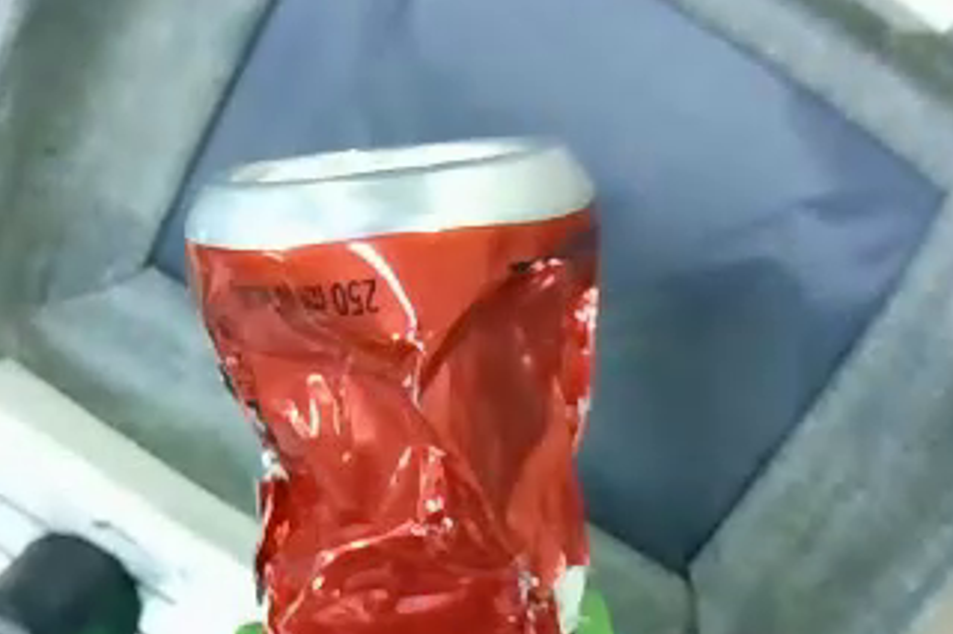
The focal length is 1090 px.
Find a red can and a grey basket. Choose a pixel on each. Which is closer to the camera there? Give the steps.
Red can: pixel (412, 549), depth ≈ 12.8 cm
Grey basket: pixel (37, 180), depth ≈ 31.6 cm
Compare the depths: 12.8 < 31.6
Closer: red can
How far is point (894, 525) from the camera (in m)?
0.286
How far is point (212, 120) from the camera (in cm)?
34.0
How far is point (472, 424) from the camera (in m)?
0.128
